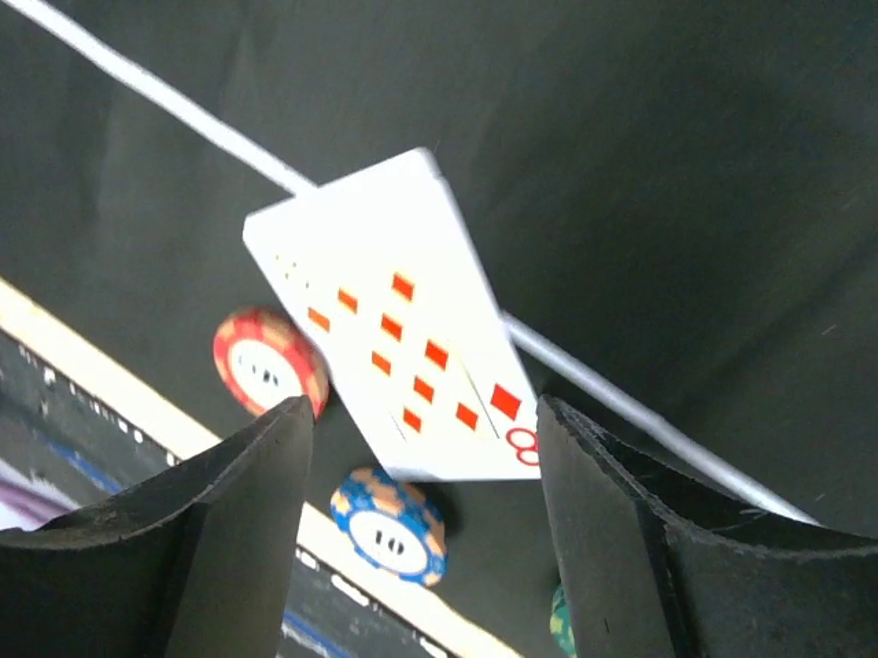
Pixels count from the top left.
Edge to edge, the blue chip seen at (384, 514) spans 4.2 centimeters.
